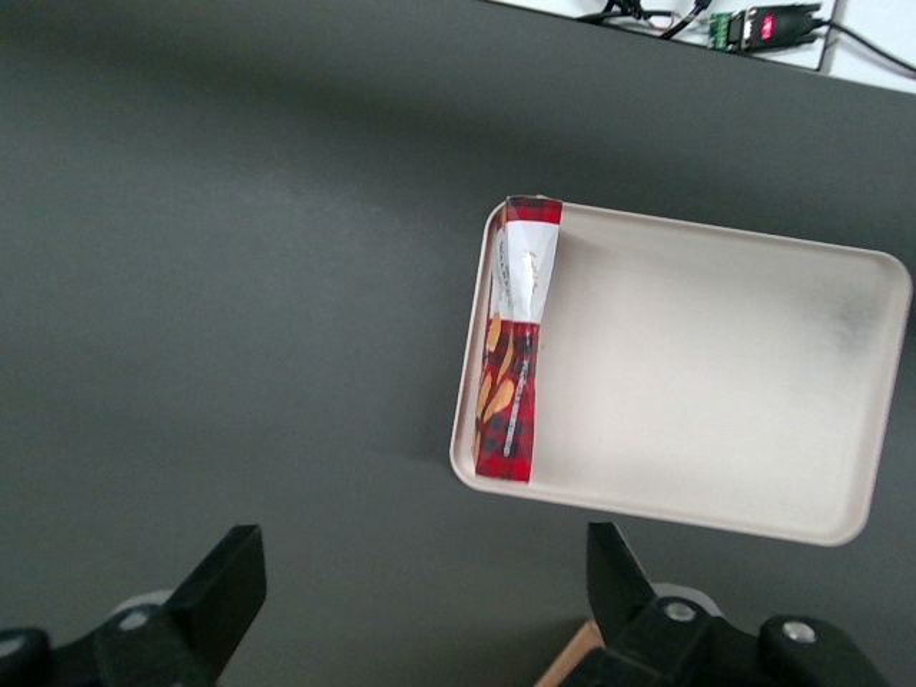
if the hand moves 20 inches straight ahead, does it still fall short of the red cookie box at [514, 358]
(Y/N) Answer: N
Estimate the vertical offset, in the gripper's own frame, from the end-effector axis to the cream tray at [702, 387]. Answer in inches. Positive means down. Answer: 1.4
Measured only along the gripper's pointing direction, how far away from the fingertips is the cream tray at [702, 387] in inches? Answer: 13.2
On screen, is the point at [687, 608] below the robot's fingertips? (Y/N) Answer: Y
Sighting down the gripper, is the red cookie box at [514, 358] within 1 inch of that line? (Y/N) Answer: N
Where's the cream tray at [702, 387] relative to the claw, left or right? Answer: right
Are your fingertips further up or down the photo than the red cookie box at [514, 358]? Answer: down
